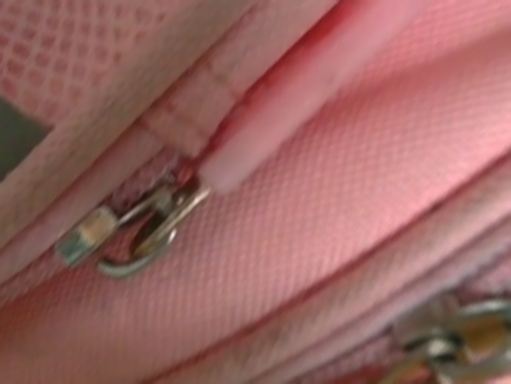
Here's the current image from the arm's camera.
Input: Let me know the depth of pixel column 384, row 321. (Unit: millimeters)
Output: 69
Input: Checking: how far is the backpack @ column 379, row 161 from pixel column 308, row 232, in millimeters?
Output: 11
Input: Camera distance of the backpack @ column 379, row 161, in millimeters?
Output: 67
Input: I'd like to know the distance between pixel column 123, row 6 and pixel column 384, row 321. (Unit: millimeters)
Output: 48
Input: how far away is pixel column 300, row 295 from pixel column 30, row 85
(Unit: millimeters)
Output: 41
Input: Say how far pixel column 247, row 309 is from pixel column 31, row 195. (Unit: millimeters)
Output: 28
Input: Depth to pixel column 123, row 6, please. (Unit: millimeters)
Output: 69
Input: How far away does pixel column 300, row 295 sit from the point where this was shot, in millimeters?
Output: 70
